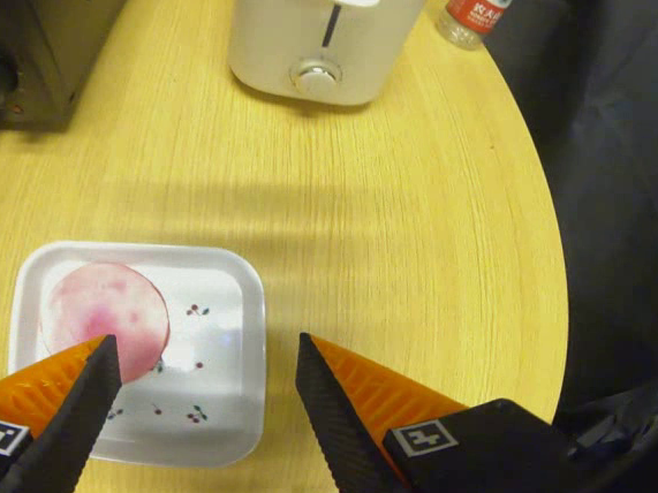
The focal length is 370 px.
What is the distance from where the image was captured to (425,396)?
110 mm

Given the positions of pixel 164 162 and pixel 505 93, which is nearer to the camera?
pixel 164 162

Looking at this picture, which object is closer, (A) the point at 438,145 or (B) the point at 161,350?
(B) the point at 161,350

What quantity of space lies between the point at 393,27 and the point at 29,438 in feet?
0.927

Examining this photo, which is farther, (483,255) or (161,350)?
(483,255)

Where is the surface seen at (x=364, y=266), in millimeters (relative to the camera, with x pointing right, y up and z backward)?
(24, -15, -241)

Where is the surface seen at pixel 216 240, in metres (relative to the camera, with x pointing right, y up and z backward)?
(-0.070, 0.004, -0.223)

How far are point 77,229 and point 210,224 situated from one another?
8.9cm

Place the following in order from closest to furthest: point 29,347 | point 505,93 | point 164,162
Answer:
point 29,347, point 164,162, point 505,93

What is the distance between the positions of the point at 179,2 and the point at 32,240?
0.311m

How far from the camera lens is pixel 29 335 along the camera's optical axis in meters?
0.165

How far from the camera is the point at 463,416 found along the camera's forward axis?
8.9cm

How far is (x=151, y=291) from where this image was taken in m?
0.193

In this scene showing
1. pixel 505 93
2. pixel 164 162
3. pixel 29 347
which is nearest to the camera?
pixel 29 347

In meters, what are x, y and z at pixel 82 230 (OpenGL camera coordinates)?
(-0.156, 0.007, -0.201)

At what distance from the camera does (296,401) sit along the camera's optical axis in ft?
0.663

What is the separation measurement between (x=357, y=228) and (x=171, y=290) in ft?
0.418

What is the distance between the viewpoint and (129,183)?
0.718ft

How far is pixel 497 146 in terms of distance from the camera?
310mm

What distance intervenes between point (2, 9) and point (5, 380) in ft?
0.651

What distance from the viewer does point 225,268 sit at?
0.216 metres

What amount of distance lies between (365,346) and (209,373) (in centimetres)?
9.4

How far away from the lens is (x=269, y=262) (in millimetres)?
227
